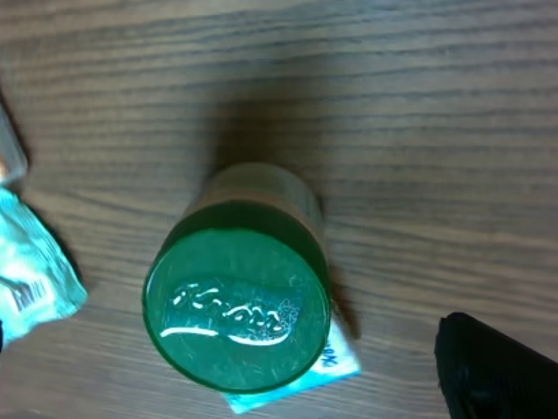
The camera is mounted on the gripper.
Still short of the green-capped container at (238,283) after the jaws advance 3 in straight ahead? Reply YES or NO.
NO.
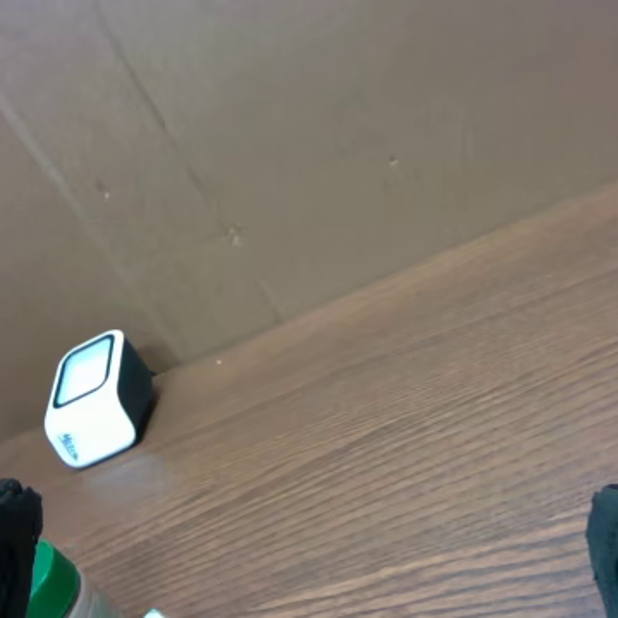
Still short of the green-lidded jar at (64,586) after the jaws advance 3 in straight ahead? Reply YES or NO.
YES.
